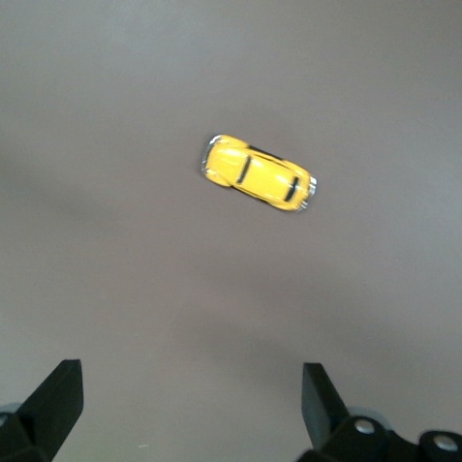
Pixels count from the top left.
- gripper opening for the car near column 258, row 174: 4.2 centimeters
